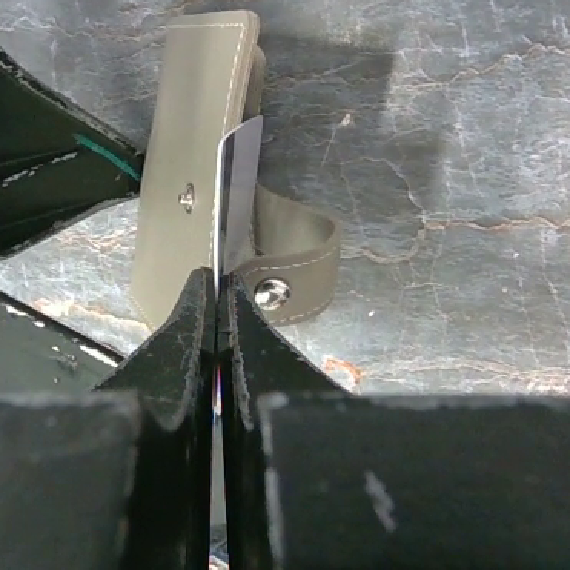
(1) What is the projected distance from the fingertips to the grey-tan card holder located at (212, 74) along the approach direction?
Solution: The grey-tan card holder located at (212, 74) is 4.8 centimeters ahead.
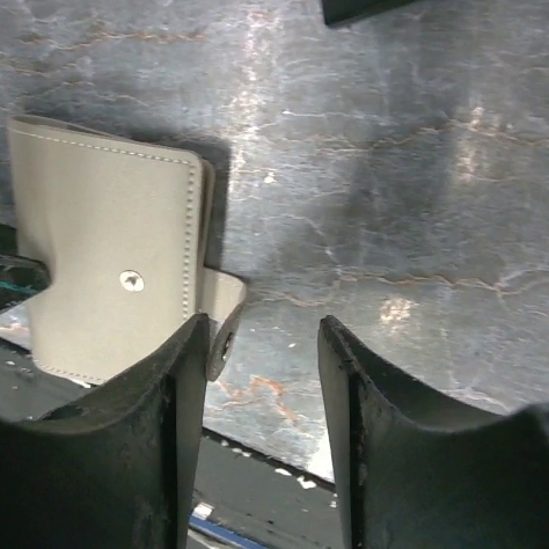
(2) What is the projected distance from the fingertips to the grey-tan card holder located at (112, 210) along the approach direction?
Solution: The grey-tan card holder located at (112, 210) is 3.7 centimeters ahead.
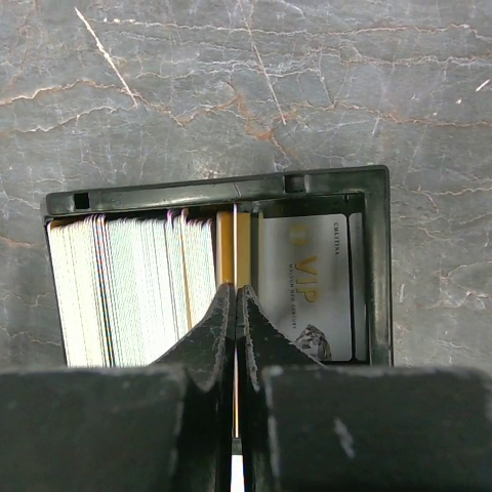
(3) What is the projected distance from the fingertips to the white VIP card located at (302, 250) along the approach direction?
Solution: The white VIP card located at (302, 250) is 3.1 centimeters ahead.
